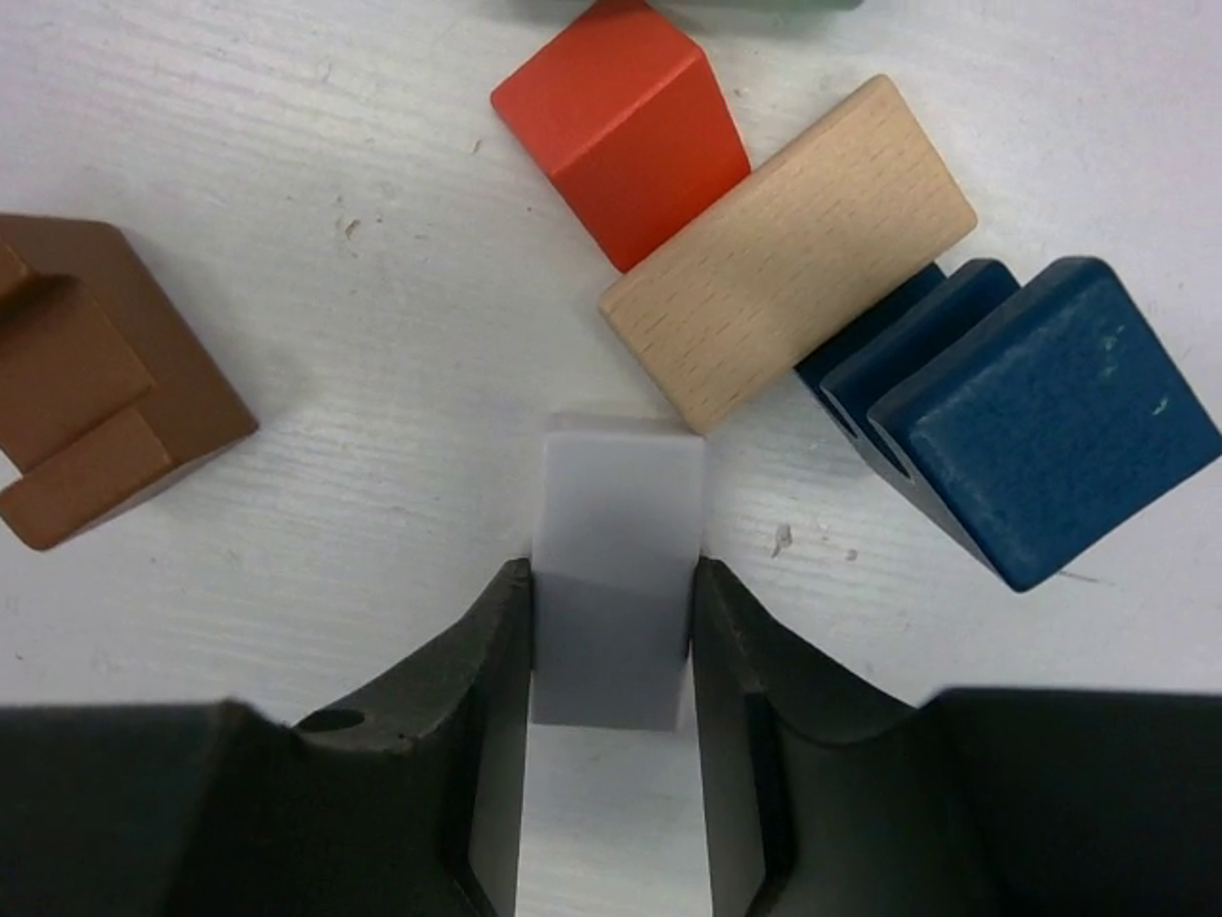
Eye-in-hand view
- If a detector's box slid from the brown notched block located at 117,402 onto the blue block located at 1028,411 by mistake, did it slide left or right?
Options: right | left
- right
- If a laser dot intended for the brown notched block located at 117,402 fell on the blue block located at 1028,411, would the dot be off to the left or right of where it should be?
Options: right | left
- right
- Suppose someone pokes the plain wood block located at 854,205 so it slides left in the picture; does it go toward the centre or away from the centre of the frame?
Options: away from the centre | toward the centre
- toward the centre
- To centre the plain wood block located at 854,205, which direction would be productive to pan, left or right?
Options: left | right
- right
